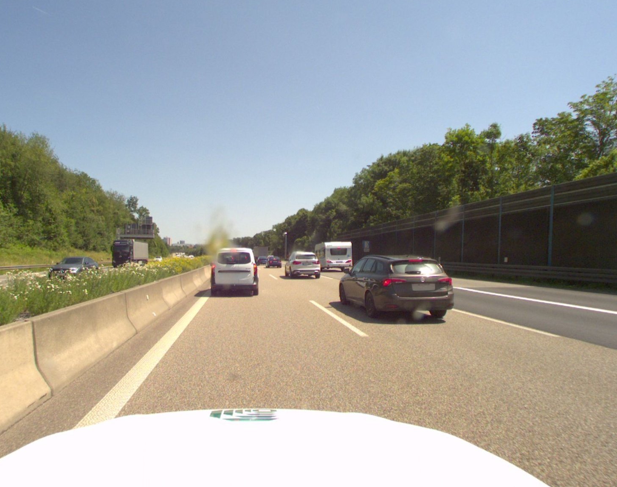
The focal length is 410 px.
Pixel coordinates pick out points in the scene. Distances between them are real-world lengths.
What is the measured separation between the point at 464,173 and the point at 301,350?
41.0 metres

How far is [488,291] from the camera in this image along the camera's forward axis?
1765 centimetres

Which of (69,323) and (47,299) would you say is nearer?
(69,323)

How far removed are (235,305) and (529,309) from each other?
791 centimetres

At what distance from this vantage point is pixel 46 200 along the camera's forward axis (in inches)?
2721

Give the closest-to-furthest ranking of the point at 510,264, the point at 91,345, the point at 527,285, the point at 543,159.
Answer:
the point at 91,345, the point at 527,285, the point at 510,264, the point at 543,159

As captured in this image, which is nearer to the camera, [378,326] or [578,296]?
[378,326]

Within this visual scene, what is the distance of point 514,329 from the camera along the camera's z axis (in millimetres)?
8899

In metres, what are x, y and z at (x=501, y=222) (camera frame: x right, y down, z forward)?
(11.07, -1.23, 27.00)

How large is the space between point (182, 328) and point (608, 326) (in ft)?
28.1

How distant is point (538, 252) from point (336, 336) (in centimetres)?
1954

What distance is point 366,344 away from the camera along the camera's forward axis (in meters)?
6.98

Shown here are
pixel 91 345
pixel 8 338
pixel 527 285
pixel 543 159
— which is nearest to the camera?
pixel 8 338

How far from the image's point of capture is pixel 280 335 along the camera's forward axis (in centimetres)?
763

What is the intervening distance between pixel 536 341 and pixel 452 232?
83.5 ft

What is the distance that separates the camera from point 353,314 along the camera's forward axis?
34.7 feet

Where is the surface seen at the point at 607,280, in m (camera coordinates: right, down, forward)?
(11.16, 1.43, 18.11)

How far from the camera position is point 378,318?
9.75 metres

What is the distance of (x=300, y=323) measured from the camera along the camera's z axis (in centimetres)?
904

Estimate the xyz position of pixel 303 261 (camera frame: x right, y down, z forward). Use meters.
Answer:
(-0.53, 1.12, 25.26)

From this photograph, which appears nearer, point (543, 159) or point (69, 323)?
point (69, 323)

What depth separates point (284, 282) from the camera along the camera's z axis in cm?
2276

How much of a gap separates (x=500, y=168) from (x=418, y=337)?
124ft
